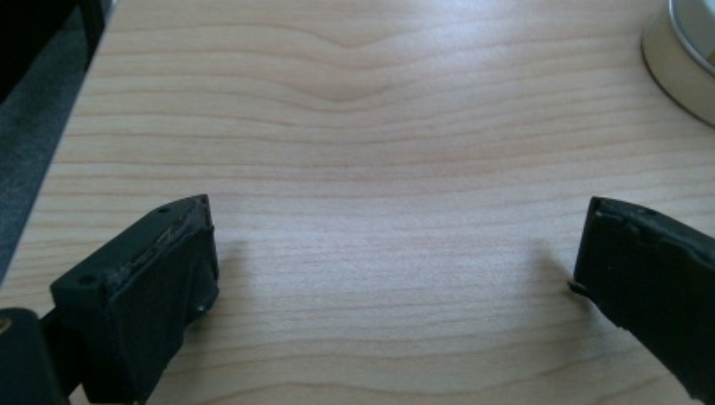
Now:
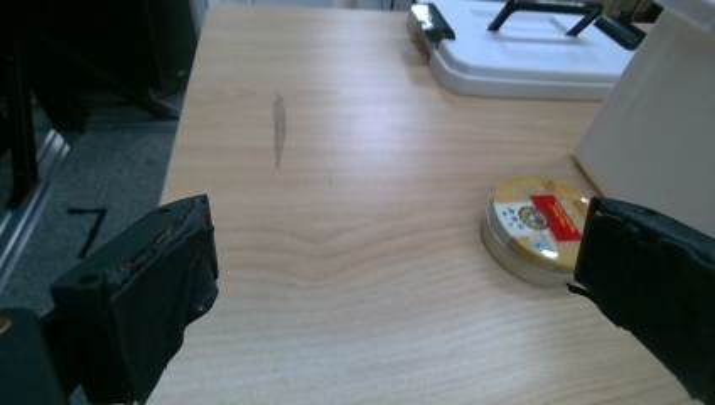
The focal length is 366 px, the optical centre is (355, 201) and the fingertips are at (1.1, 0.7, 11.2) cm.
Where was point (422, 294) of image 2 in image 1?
[519, 136]
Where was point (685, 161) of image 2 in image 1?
out of view
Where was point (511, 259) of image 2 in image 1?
[708, 82]
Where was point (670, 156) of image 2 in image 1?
out of view
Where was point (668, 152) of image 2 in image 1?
out of view
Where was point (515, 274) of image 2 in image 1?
[700, 118]
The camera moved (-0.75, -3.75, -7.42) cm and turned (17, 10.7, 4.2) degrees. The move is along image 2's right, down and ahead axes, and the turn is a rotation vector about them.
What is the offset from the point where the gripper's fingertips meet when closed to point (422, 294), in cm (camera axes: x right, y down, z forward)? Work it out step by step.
In image 1: (519, 136)
Lens distortion: small
Without the rotation = (519, 136) rotated by (-17, -10.7, -4.2) degrees = (440, 238)
Parallax in y = 238 - 294 = -56 px
Pixels from centre = 238 - 201 = 37 px
Depth = (focal length * move down - pixels from centre * move ahead) / parallax = (366 * (-3.75) - 37 * (-7.42)) / (-56) = (-1372.5 - (-274.54)) / (-56) = -1097.96 / (-56) = 19.6 cm
Right of the camera = (x - centre x) * depth / focal length = (422 - 355) * 19.6 / 366 = 3.6 cm
Down from the camera = (y - centre y) * depth / focal length = (294 - 201) * 19.6 / 366 = 5.0 cm
From the fingertips = (right, down, depth) - fingertips = (3.6, 5.0, 19.6) - (1.1, 0.7, 11.2) = (2.5, 4.3, 8.4) cm
Between the fingers? no
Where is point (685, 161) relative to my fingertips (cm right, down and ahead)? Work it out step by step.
In image 1: out of view, so can't triangulate
Depth: about 20.5 cm
Right of the camera: about 18.7 cm
Down from the camera: about -2.3 cm
From the fingertips = (right, down, depth) - fingertips = (18.7, -2.3, 20.5) - (1.1, 0.7, 11.2) = (17.6, -3.0, 9.3) cm
Between the fingers? no
